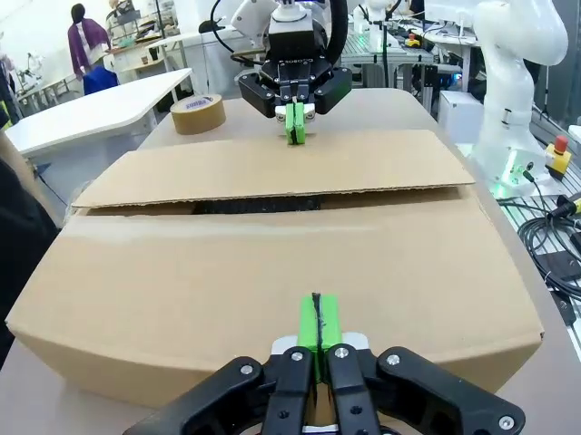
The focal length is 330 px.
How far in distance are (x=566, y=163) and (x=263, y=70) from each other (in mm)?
775

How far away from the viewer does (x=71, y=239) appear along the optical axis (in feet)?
0.715

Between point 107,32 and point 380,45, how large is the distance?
386.8cm

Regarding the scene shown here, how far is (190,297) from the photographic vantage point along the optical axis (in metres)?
0.171

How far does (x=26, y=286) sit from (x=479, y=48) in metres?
2.545

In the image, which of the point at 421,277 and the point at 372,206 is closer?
the point at 421,277

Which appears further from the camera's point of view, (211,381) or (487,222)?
(487,222)

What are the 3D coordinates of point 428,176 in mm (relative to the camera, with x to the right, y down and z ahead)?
(100, -32, 219)

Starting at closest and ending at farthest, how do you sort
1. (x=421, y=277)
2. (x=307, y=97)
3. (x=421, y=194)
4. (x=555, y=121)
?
1. (x=421, y=277)
2. (x=421, y=194)
3. (x=307, y=97)
4. (x=555, y=121)

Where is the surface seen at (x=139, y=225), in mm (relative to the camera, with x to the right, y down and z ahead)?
(-108, 3, 223)

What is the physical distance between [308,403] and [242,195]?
0.539ft

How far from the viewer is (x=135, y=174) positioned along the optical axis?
11.32 inches

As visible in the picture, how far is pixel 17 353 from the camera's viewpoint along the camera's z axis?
0.850 feet

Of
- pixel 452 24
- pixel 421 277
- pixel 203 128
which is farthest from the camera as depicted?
pixel 452 24

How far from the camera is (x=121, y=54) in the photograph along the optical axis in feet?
11.485

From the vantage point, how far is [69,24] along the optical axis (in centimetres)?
340.2

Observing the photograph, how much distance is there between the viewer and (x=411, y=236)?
19.0 cm

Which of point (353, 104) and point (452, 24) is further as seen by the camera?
point (452, 24)

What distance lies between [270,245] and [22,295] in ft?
0.605

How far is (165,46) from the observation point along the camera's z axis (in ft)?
9.563

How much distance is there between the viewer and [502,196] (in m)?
0.604

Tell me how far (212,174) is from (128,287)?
128mm

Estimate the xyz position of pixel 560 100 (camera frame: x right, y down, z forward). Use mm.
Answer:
(2854, -1271, 2419)
